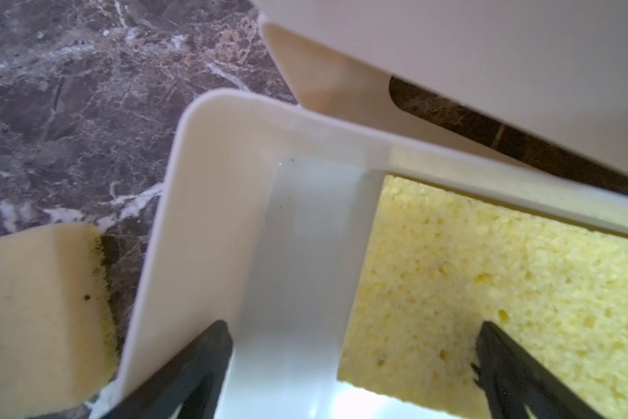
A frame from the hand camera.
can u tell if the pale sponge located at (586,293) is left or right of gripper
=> Right.
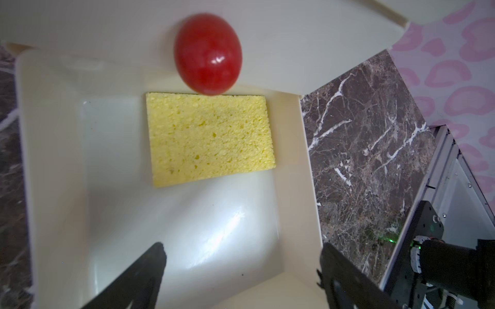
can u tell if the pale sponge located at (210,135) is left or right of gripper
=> Left.
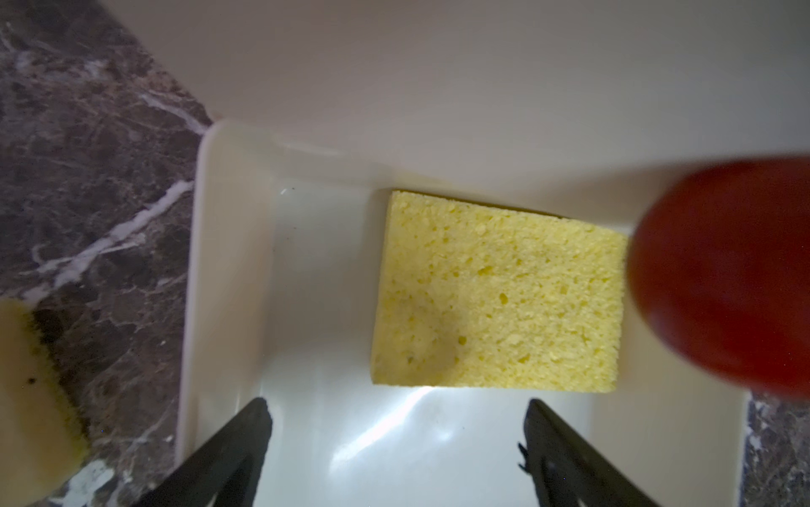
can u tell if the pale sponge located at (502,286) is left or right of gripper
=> Right.
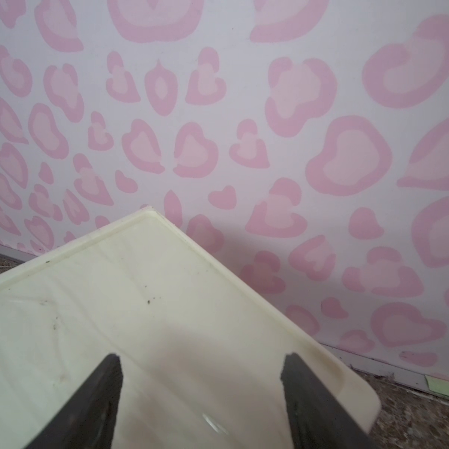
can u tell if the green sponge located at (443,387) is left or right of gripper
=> Right.
